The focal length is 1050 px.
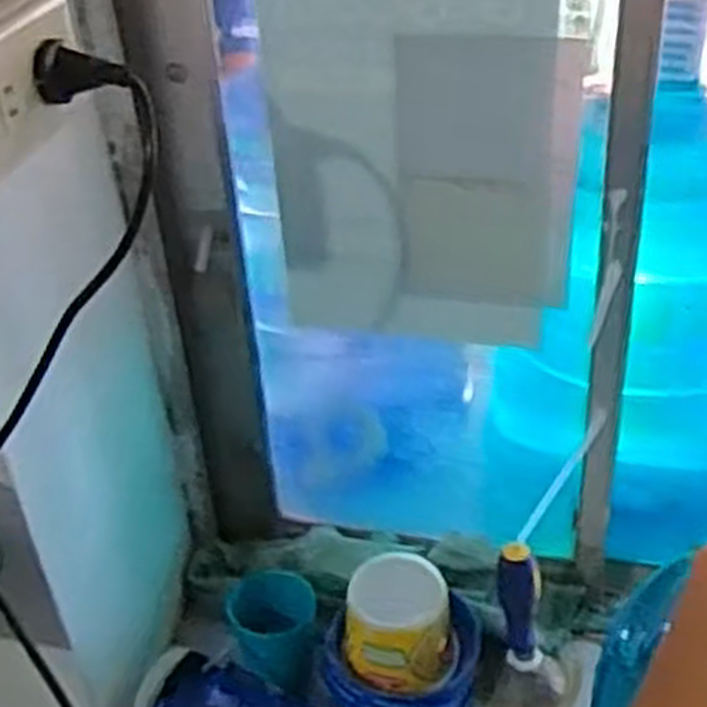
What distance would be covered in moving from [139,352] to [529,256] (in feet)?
0.986

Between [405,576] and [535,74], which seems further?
[405,576]

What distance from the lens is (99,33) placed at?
71.0 cm

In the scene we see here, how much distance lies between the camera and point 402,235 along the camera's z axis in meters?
0.794

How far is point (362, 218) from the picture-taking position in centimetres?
79.1

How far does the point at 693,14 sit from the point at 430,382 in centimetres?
34.3

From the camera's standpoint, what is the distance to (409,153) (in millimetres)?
755

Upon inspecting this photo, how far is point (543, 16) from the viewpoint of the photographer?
26.84 inches

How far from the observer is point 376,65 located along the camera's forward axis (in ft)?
2.362

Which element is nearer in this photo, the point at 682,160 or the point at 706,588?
the point at 706,588

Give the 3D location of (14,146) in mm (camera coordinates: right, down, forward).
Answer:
(-182, -111, 564)

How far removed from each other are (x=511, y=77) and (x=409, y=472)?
1.216ft

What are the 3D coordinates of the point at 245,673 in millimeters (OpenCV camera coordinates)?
(-90, 267, 862)

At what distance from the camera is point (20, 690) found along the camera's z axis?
33.05 inches

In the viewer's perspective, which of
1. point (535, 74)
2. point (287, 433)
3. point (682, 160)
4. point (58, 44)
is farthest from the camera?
point (287, 433)

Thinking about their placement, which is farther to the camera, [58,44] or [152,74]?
[152,74]

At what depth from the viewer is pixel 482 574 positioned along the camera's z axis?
0.907 metres

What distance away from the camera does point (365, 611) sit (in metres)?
0.823

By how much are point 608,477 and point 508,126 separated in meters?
0.304

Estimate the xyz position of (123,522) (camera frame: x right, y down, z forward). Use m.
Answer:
(-0.182, 0.134, 0.822)

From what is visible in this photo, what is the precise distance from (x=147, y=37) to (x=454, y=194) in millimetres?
241

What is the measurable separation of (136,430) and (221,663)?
0.212m

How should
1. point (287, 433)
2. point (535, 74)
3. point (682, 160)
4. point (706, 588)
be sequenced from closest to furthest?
point (706, 588), point (535, 74), point (682, 160), point (287, 433)
